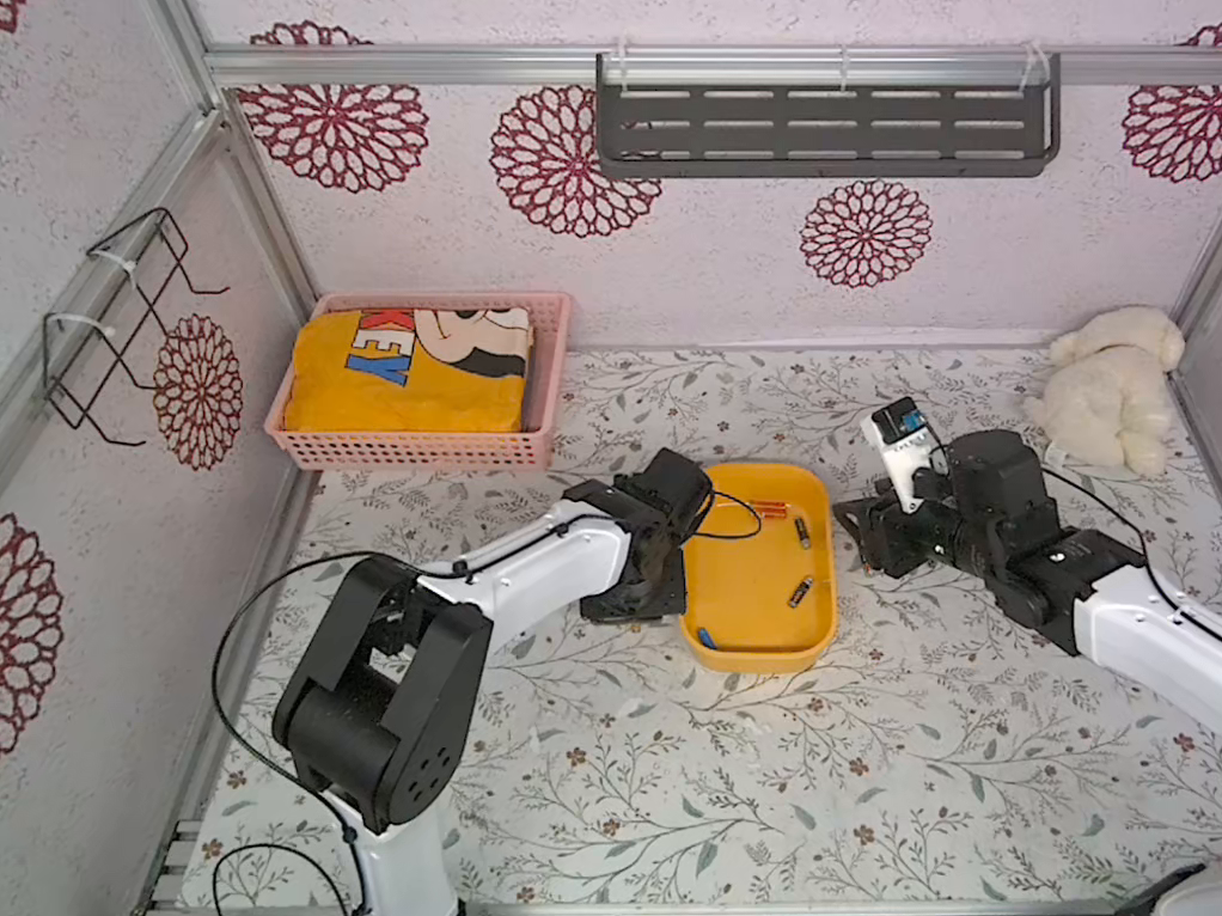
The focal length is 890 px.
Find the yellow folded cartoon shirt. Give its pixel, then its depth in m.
(465, 368), 1.121 m
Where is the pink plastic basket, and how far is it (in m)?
(372, 379), 1.092 m
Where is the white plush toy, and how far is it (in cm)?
(1106, 396), 105.3 cm
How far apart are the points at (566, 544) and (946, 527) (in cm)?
31.2
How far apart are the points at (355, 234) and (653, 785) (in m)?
0.763
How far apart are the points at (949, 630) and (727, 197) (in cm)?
57.9
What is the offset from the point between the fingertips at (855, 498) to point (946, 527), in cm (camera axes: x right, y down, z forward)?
5.3, 1.5, -13.5
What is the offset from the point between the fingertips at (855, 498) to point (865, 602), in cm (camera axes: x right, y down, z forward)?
3.2, 12.6, 13.4
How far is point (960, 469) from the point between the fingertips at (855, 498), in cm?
19.9
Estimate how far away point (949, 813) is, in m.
0.852
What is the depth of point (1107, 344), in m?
1.139
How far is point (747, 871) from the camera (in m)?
0.821
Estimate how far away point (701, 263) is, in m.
1.180
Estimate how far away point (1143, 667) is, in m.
0.566
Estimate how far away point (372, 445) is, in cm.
106.5
